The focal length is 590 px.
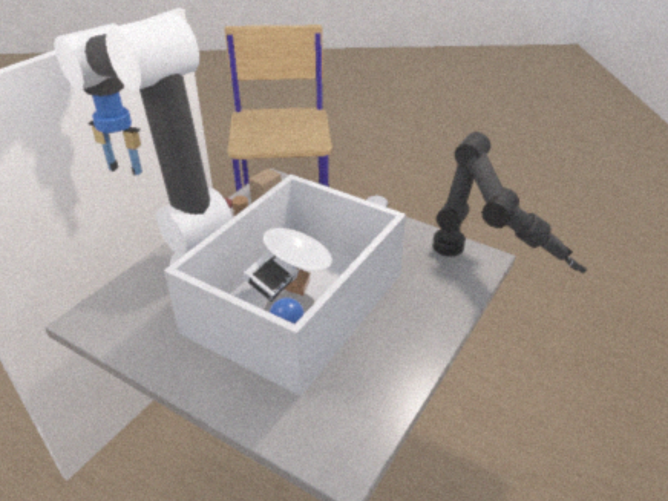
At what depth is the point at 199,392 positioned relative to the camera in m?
1.11

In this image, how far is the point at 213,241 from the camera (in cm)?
119.4

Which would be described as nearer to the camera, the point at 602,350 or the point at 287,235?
the point at 287,235

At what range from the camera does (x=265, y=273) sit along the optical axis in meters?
1.18

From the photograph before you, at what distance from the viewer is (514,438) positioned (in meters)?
1.94

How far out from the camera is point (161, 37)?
1.03 m

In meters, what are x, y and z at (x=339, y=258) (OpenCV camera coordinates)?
(0.013, 0.018, 1.403)

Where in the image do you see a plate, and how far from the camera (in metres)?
[297,248], 1.251 metres

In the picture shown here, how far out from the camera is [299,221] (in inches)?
56.36

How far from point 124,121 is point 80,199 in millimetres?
302

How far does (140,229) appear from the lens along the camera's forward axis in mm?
1743

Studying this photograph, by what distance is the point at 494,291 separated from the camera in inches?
51.99

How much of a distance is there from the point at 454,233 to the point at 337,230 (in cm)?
27.5

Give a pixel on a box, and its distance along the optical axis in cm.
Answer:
(270,276), 117.4 cm

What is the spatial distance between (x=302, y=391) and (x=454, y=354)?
312mm

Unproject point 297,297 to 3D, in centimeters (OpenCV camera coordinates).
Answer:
(-7.5, 10.0, 124.8)

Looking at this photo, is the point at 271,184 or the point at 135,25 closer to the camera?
the point at 135,25

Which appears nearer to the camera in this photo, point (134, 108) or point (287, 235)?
point (287, 235)

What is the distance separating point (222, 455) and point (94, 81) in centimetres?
120.9
